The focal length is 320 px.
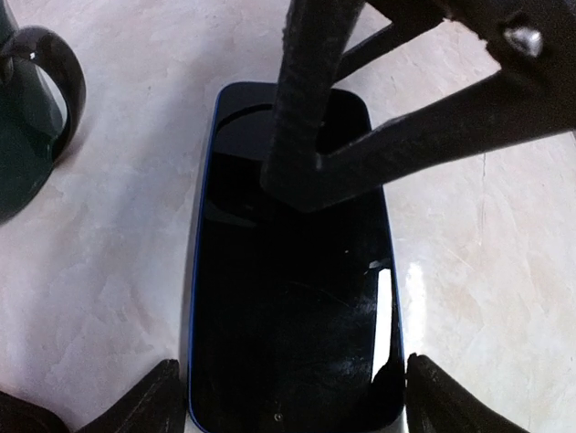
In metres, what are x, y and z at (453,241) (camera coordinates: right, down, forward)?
(0.070, 0.011, 0.125)

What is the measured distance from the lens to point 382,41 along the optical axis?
12.5 centimetres

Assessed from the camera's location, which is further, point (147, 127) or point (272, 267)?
point (147, 127)

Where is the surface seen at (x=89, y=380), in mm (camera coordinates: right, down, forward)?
(-73, 60, 92)

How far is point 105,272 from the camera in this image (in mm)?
111

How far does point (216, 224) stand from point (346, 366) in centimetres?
6.8

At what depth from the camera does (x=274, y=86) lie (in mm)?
148

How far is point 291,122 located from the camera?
6.1 cm

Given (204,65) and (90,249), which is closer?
(90,249)

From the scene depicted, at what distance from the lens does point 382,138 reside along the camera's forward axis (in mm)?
62

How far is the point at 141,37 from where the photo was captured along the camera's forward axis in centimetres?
17.8

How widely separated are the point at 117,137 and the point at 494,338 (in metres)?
0.19

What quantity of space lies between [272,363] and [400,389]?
0.148 ft

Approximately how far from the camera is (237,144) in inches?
5.23

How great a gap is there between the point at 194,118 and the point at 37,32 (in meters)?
0.09

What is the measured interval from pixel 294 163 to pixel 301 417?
0.08 meters

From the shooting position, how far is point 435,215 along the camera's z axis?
13.0cm

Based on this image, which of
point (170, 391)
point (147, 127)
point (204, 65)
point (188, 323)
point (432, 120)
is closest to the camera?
point (432, 120)

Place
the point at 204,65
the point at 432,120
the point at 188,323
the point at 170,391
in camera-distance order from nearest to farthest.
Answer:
the point at 432,120 < the point at 170,391 < the point at 188,323 < the point at 204,65

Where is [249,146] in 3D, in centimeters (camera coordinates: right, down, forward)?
(-1.6, -2.9, 13.2)

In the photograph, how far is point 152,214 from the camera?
123 mm

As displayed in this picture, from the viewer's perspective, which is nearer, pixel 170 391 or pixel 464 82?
pixel 170 391

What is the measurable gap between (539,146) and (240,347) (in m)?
0.20
